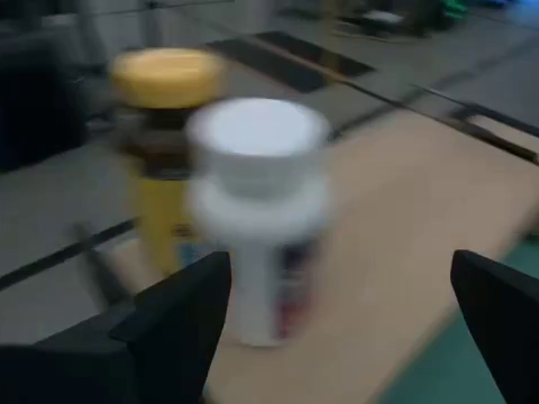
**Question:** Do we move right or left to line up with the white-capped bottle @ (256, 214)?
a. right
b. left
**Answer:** b

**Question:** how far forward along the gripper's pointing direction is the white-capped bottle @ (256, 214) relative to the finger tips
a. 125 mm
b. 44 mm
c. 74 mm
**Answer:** b

